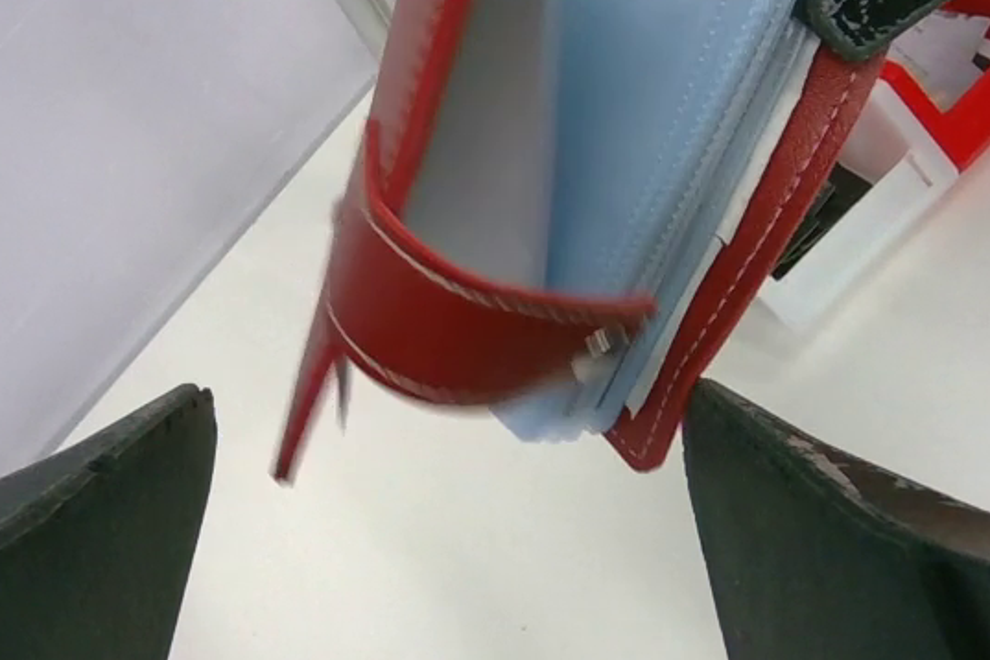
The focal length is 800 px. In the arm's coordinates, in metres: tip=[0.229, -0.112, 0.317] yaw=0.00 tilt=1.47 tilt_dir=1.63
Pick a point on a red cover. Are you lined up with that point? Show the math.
Red cover: pixel (458, 338)
Going straight down, the gripper lands at: (769, 641)
Error right in the image ≈ 0.019 m (measured in the arm's xy plane; from this camera angle, the point appears left of the landing spot)
Error up in the image ≈ -0.007 m (measured in the arm's xy plane; from this camera angle, the point appears above the landing spot)
Image right, in the arm's axes = (cos(yaw), sin(yaw)) = (cos(0.00), sin(0.00)) = (1.000, 0.000)
Image up, in the arm's axes = (-sin(yaw), cos(yaw)) = (0.000, 1.000)
Move = error right × image right + error up × image up = 0.019 × (1.000, 0.000) + (-0.007) × (0.000, 1.000) = (0.019, -0.007) m
New position = tip + move = (0.229, -0.112) + (0.019, -0.007) = (0.248, -0.119) m
Length of the move = √(0.019² + (-0.007)²) = 0.02025 m
Lined up (within 0.02 m)? 0.02025 ≥ 0.02, so no
